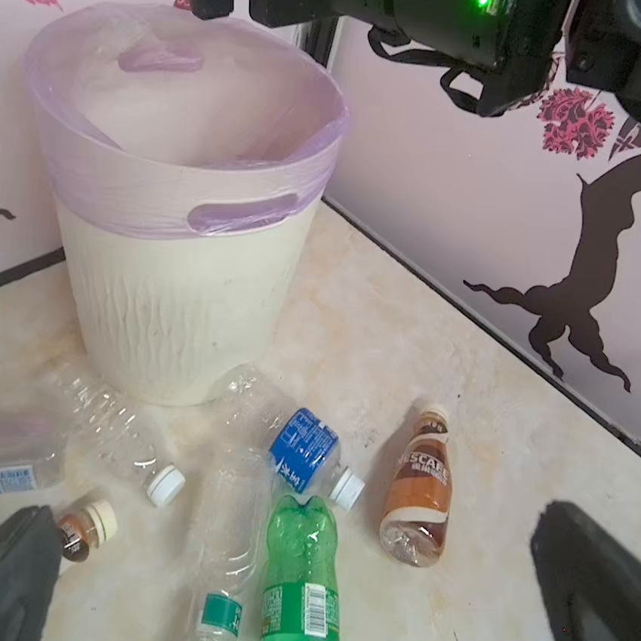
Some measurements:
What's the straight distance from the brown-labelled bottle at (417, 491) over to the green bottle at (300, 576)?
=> Approx. 13.5 centimetres.
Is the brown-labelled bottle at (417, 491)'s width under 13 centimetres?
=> Yep.
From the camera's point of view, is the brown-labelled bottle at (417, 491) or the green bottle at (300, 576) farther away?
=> The brown-labelled bottle.
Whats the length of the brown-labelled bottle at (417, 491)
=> Approx. 16.1 centimetres.
